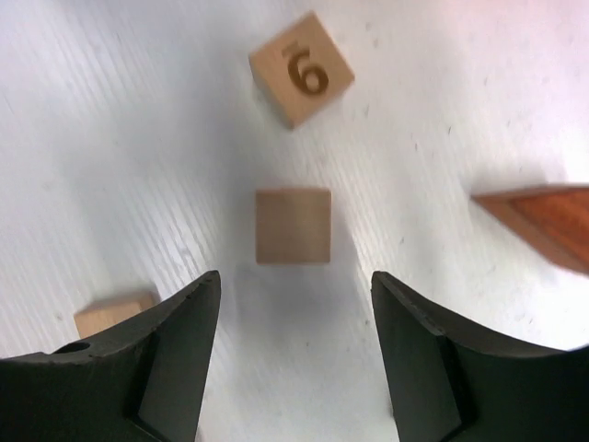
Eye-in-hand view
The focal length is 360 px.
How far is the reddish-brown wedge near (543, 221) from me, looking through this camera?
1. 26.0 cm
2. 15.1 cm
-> 2
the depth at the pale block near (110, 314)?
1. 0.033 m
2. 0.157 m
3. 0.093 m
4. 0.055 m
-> 2
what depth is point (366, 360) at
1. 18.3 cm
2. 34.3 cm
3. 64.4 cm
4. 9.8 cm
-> 1
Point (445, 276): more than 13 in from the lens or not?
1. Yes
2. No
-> 2
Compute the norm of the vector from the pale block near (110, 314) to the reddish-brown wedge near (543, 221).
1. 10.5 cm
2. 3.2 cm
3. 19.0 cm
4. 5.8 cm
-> 3
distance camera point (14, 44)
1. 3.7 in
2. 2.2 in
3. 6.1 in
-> 3
